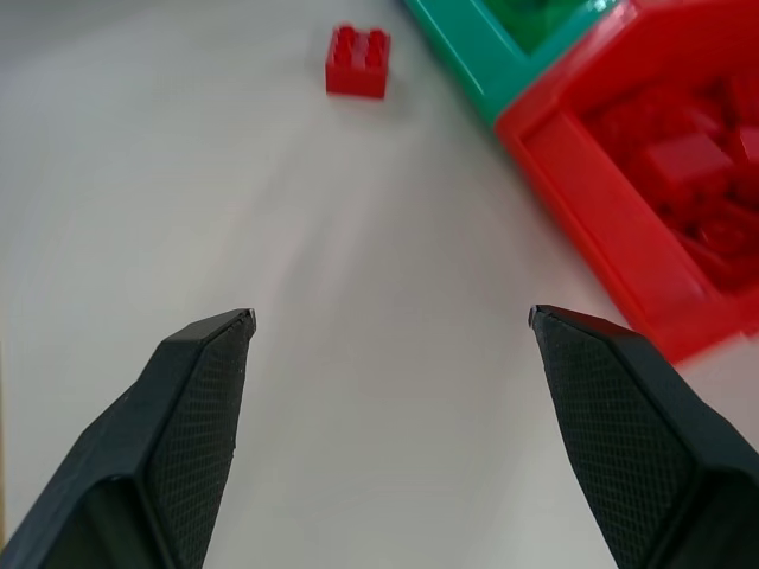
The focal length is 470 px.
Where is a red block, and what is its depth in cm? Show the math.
Pixel: (358, 59)
Edge pixels: (354, 96), (360, 30)
Size in the image = √((360 − 354)² + (96 − 30)²) = 66 px
Physical size ≈ 3.7 cm
Depth = focal length × physical size / size in the image = 470 × 3.7 / 66 = 26.3 cm
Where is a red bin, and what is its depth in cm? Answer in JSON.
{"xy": [665, 178], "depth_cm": 18.3}
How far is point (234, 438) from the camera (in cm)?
8.8
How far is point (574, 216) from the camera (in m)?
0.183
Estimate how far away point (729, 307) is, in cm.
15.0
